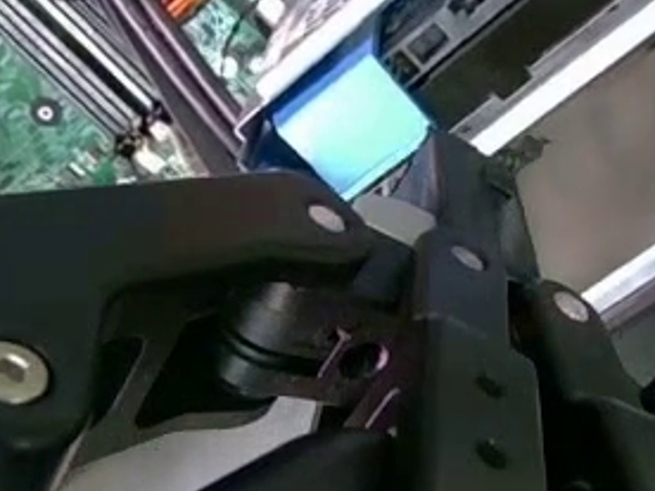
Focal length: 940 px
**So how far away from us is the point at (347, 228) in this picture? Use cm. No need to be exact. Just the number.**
12

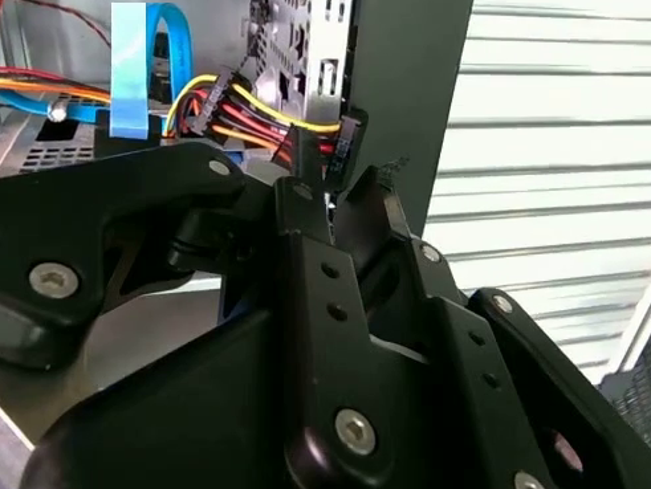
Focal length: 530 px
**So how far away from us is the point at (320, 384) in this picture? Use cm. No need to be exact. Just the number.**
7

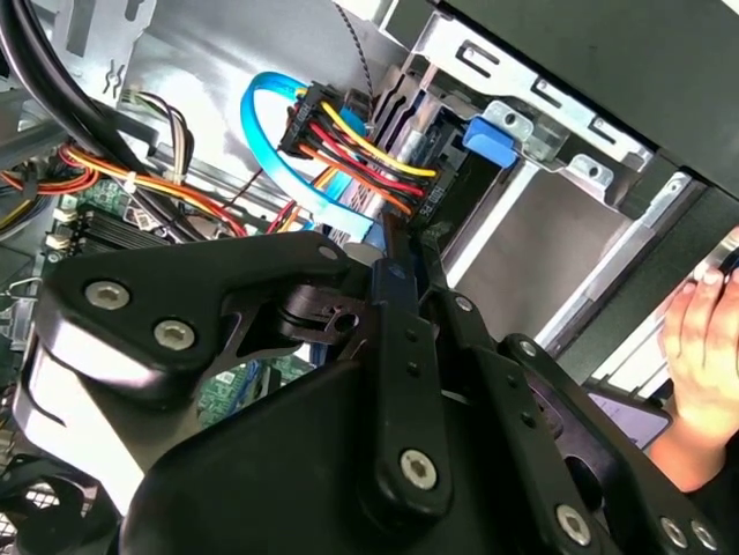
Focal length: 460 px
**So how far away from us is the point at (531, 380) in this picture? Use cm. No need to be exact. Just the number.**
11

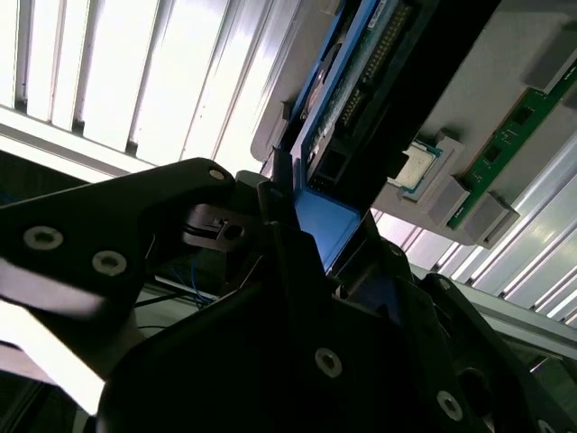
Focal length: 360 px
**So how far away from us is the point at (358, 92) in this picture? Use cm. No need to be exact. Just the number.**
10

